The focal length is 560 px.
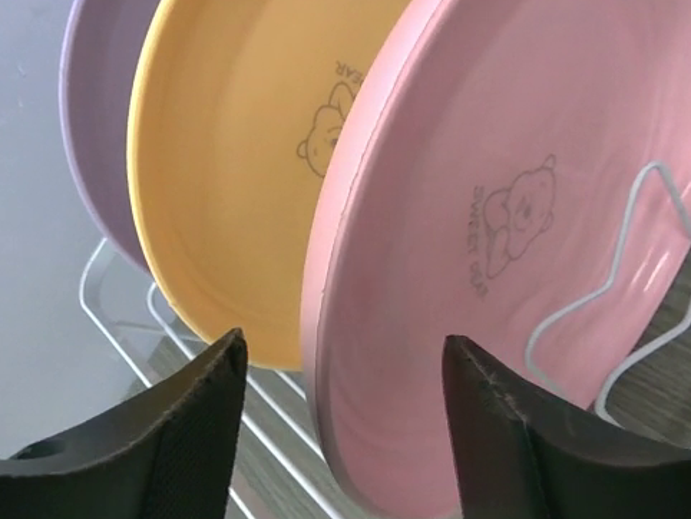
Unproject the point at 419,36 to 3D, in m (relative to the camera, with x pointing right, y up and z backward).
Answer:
(0.013, 0.038, -0.098)

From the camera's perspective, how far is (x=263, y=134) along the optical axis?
8.40 inches

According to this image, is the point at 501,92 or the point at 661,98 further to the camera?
the point at 661,98

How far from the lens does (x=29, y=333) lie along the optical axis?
14.90 inches

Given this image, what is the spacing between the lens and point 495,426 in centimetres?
9.6

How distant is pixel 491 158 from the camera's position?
0.495 ft

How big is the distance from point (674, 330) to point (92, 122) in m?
0.25

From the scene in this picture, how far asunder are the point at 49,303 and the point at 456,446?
335 millimetres

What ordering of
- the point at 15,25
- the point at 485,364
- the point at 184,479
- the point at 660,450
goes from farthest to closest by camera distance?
the point at 15,25 → the point at 485,364 → the point at 184,479 → the point at 660,450

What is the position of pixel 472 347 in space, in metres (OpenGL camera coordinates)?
(0.030, -0.021, -0.131)

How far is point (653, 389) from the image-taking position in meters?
0.23

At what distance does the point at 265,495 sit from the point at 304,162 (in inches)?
7.72

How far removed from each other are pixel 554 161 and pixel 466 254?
1.68 inches

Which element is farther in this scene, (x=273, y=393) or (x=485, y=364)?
(x=273, y=393)

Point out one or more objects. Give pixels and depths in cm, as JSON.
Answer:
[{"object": "pink plate", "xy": [549, 205], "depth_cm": 17.8}, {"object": "yellow-orange plate", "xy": [247, 135], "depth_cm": 20.9}]

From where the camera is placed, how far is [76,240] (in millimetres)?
373

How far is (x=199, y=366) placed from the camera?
0.384 feet

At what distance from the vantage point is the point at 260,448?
0.33 m
